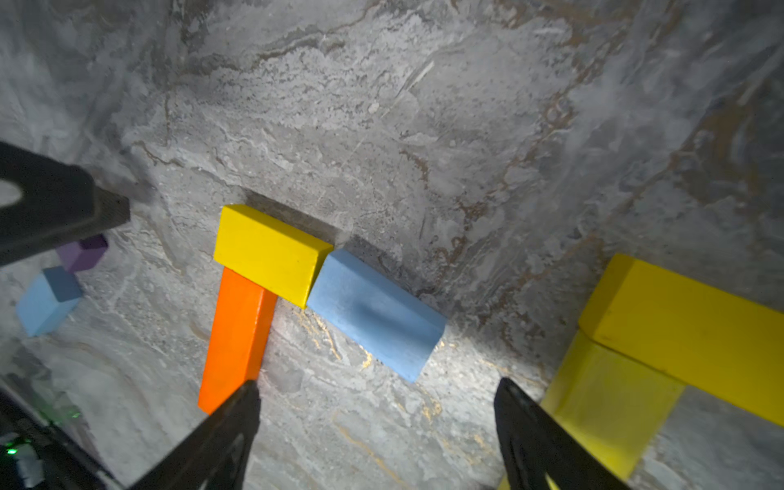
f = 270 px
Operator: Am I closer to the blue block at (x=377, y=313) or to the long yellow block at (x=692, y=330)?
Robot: the blue block
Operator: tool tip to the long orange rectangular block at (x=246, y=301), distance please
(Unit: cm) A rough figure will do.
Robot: 9cm
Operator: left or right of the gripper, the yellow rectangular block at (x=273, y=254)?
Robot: left
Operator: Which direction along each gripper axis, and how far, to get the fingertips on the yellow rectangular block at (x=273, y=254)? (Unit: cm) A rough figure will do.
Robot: left 5cm, then up 2cm, then forward 5cm
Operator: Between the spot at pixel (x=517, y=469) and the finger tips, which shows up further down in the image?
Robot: the spot at pixel (x=517, y=469)
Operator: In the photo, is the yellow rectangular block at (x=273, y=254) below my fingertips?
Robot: no
